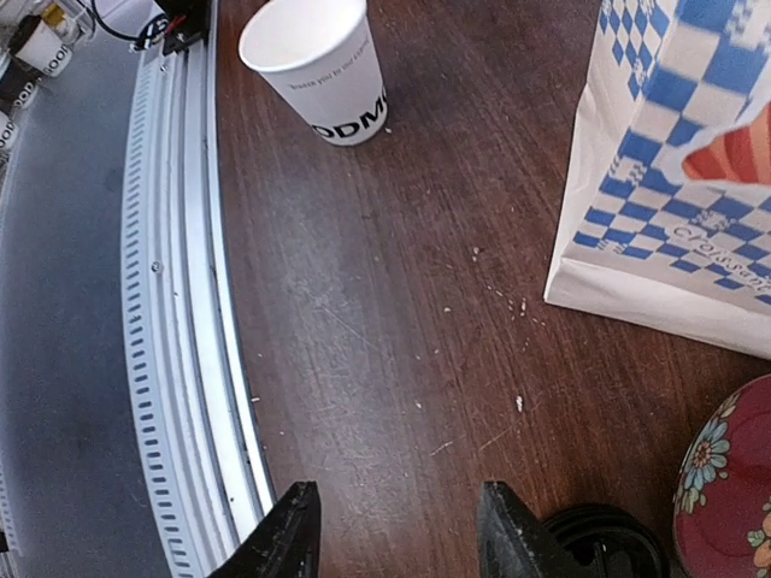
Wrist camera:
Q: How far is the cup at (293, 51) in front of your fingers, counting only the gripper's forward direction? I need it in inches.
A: 8.2 inches.
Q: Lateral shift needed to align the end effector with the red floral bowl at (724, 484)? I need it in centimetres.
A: 21.8 centimetres to the right.
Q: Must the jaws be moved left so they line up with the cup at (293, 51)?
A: Yes.
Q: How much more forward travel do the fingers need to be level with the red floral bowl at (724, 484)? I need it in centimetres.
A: 5.5 centimetres.
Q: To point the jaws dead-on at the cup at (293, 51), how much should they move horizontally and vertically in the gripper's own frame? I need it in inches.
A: 2.6 inches to the left and 5.3 inches up.
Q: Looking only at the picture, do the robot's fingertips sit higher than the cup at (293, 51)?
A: No.
